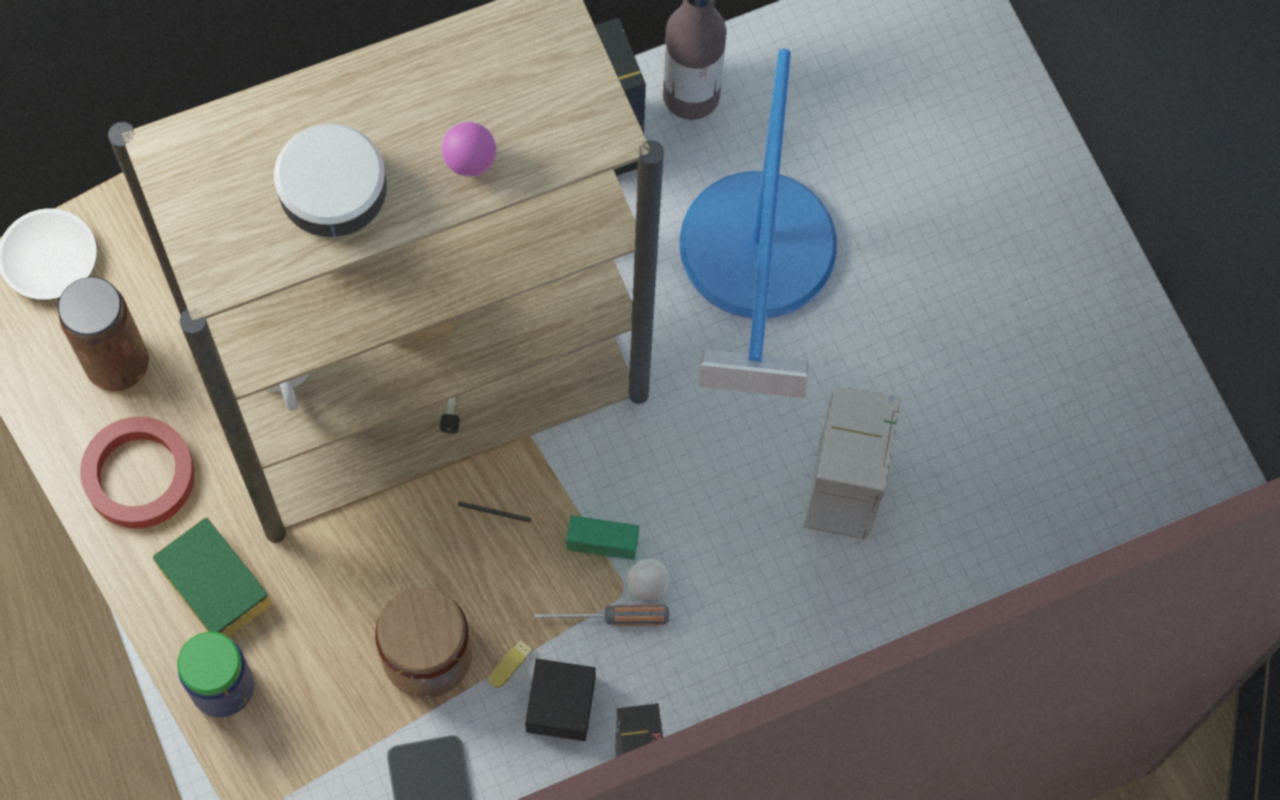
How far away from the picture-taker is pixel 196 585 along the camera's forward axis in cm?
247.1

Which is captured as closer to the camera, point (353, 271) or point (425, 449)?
point (353, 271)

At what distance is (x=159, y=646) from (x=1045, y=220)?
98.3cm

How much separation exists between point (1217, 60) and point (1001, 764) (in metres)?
0.80

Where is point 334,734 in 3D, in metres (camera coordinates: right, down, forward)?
(-0.289, 0.316, 2.462)

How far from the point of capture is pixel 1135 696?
2.65m

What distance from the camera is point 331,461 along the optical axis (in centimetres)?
254.7

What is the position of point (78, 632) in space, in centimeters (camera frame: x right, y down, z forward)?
(-73.6, 30.5, 340.9)

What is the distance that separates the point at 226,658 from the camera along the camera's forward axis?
238.4 cm

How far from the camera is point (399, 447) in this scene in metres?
2.55

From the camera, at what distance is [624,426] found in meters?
2.57

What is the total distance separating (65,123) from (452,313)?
0.91 m

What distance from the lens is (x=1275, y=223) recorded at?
7.579 ft

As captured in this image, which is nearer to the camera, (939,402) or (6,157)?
(939,402)

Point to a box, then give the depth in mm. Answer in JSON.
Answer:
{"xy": [560, 699], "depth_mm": 2435}

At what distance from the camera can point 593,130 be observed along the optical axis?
206.0cm

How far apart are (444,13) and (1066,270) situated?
85.2 cm

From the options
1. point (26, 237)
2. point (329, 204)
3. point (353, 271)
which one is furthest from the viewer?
point (26, 237)
